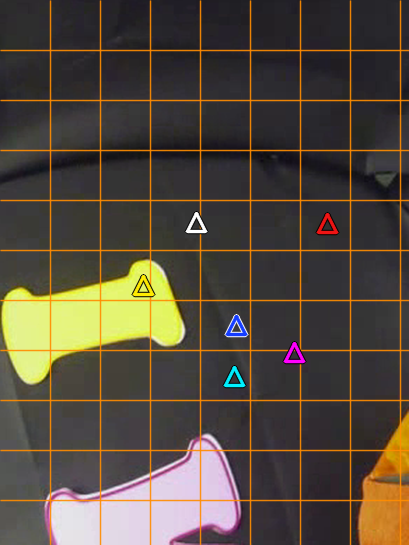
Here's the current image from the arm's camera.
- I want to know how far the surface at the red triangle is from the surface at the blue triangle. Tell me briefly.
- Around 38 cm, point to point.
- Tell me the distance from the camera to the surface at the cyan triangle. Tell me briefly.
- Maybe 69 cm.
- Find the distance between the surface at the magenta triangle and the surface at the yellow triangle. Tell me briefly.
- Approximately 30 cm.
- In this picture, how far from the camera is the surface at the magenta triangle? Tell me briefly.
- About 75 cm from the camera.
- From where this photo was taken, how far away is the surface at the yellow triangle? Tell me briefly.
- It's about 74 cm away.
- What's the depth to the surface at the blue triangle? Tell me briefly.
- About 74 cm.
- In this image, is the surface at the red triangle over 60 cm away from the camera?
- yes
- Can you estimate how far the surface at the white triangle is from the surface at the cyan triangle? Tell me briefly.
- I get 31 cm.
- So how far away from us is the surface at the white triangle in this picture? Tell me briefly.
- Close to 84 cm.
